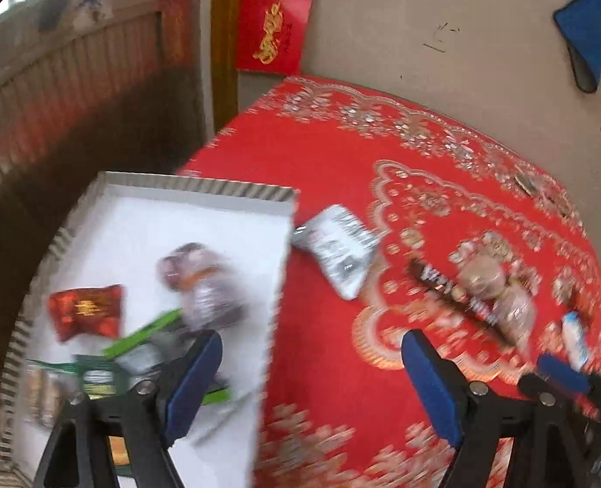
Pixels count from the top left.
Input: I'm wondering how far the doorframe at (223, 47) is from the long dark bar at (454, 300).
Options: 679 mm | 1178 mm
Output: 679 mm
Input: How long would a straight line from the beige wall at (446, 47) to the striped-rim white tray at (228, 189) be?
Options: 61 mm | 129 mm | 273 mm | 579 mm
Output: 579 mm
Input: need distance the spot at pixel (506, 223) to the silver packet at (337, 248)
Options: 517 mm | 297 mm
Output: 297 mm
